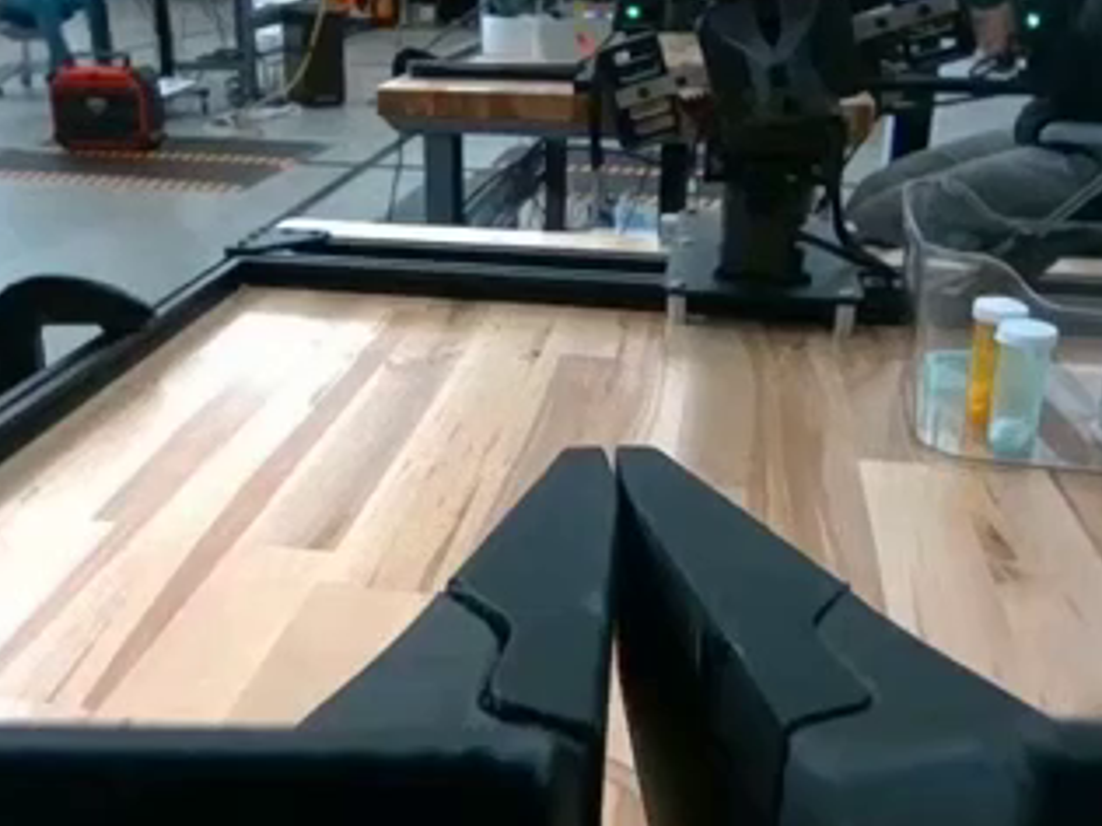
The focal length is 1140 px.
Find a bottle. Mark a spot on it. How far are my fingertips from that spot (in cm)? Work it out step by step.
Where the fingertips would meet: pixel (630, 504), depth ≈ 11.0 cm
Bottle: pixel (1026, 337), depth ≈ 53.7 cm
Ahead = object depth - fingertip depth = 53.7 - 11.0 = 42.7 cm
Right of the fingertips ≈ 22.8 cm
Down from the fingertips ≈ -0.4 cm
Distance = sqrt(ahead^2 + right^2 + down^2) = sqrt(42.7^2 + 22.8^2 + (-0.4)^2) = 48.4 cm
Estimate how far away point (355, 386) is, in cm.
64.9
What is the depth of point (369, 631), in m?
0.424
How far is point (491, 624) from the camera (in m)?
0.069
